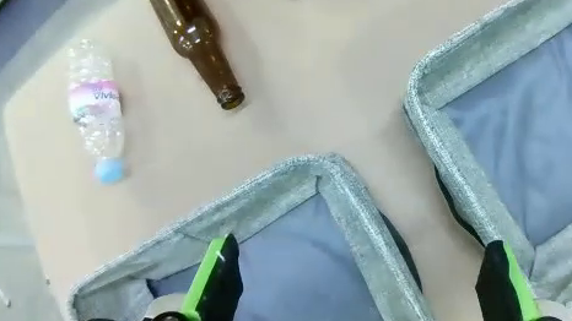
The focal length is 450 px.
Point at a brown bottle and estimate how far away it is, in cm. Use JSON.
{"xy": [193, 33], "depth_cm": 42.6}
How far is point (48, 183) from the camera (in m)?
0.496
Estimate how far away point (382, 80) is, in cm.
42.7
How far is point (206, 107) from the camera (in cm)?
46.1
